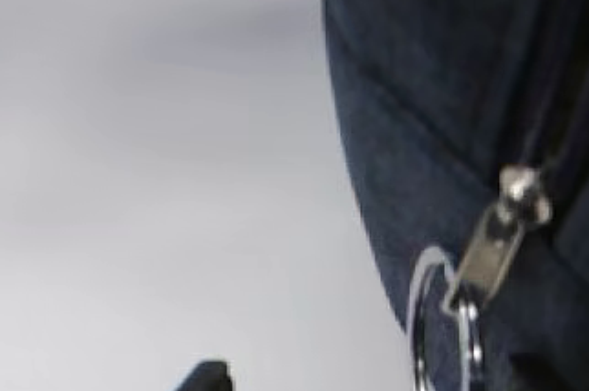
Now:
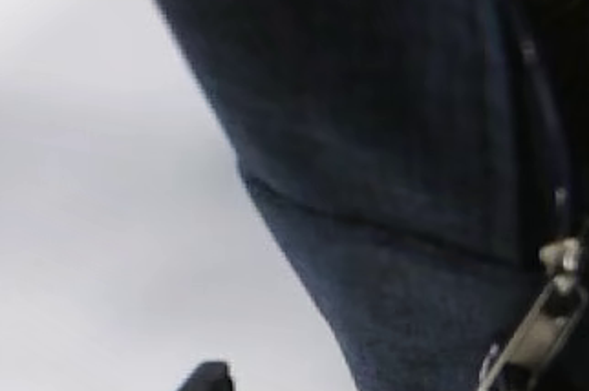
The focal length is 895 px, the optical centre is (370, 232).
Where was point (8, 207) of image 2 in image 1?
[6, 66]
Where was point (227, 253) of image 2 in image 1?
[231, 127]
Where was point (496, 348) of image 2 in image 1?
moved
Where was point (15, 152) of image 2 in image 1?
[11, 13]
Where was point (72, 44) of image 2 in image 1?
out of view
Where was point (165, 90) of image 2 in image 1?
out of view
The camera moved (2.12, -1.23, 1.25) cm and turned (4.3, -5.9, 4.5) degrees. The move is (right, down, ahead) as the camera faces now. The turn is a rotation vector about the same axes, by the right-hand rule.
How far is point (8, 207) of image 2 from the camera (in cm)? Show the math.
In image 1: (6, 66)
Lens distortion: small
With the camera's turn undone = (6, 66) rotated by (-4.3, 5.9, -4.5) degrees = (104, 163)
Parallax in x = 104 - 8 = 96 px
Pixels from centre = 104 - 370 = -266 px
Depth = (focal length * move right - pixels from centre * move ahead) / parallax = (895 * 2.12 - (-266) * 1.25) / 96 = (1897.4 - (-332.5)) / 96 = 2229.9 / 96 = 23.2 cm
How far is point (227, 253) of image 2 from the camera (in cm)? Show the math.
In image 1: (231, 127)
Lens distortion: small
With the camera's turn undone = (231, 127) rotated by (-4.3, 5.9, -4.5) degrees = (320, 203)
Parallax in x = 320 - 227 = 93 px
Pixels from centre = 320 - 370 = -50 px
Depth = (focal length * move right - pixels from centre * move ahead) / parallax = (895 * 2.12 - (-50) * 1.25) / 93 = (1897.4 - (-62.5)) / 93 = 1959.9 / 93 = 21.1 cm
